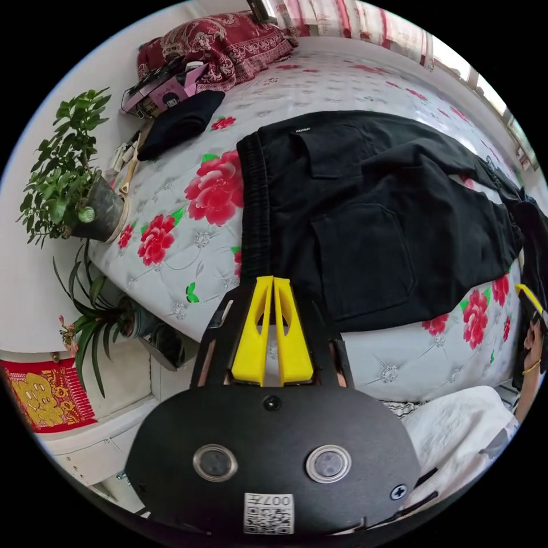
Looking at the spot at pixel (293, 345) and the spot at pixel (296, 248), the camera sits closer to the spot at pixel (293, 345).
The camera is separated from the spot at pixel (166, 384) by 96.0 centimeters.
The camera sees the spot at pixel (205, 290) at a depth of 22.5 centimeters.
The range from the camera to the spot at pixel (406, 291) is 17.6 centimeters.
